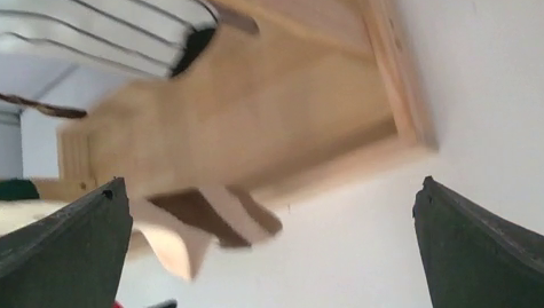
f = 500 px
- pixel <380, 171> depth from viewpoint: 0.495 m
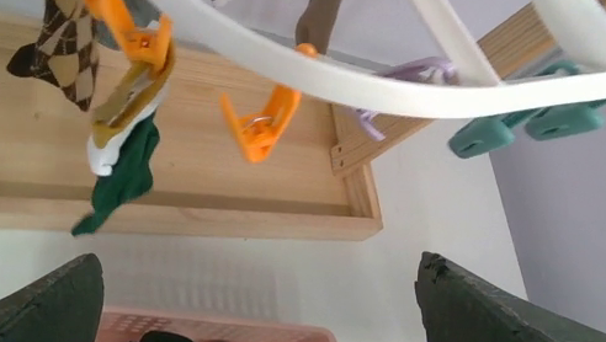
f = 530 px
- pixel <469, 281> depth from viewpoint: 0.119 m
